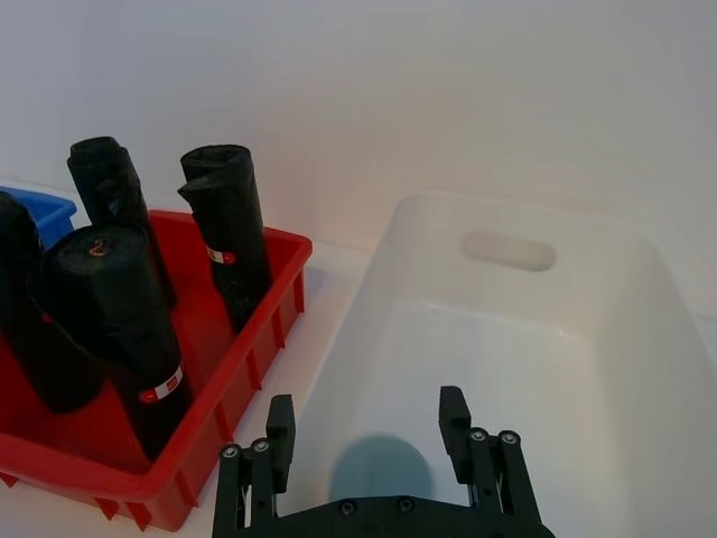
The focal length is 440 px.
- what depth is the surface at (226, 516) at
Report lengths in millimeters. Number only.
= 117
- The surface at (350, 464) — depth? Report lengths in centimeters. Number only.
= 30.0
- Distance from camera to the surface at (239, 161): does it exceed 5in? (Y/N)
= Y
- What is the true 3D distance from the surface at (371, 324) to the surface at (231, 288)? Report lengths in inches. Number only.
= 4.5
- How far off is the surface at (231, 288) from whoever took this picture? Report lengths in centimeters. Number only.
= 34.8
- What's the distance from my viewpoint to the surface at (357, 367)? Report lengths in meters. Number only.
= 0.316
